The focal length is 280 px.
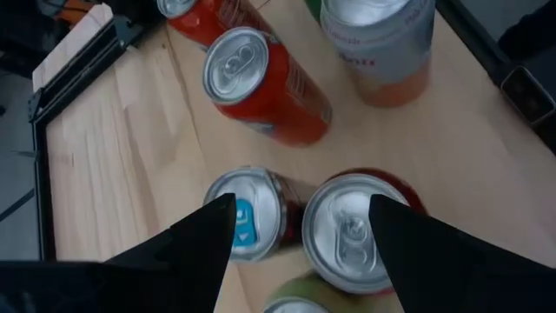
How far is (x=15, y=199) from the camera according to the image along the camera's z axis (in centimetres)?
217.7

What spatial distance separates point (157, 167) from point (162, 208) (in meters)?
0.066

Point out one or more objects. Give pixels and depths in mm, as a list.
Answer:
- green can [295,300]: 141 mm
- orange can [265,87]: 179 mm
- blue-tab can [248,213]: 148 mm
- silver can [378,43]: 161 mm
- red can [356,231]: 135 mm

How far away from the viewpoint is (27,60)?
238.4 cm

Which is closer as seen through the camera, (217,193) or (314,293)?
(314,293)

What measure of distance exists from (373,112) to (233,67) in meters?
0.141

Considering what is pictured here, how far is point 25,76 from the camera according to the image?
2503 mm

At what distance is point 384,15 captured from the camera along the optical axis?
0.489 ft

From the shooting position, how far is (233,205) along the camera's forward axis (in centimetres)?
10.0

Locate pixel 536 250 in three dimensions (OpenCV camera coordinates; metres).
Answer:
(0.181, 0.065, 0.197)

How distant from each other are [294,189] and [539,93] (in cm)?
20.1

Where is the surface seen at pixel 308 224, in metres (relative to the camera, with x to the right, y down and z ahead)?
(0.015, 0.034, 0.145)

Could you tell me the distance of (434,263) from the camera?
0.226ft

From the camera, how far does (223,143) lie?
0.391 m

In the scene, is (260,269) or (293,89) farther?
(260,269)

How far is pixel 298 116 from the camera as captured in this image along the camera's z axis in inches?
8.65

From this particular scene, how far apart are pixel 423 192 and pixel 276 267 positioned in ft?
0.597

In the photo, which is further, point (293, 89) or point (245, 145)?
point (245, 145)
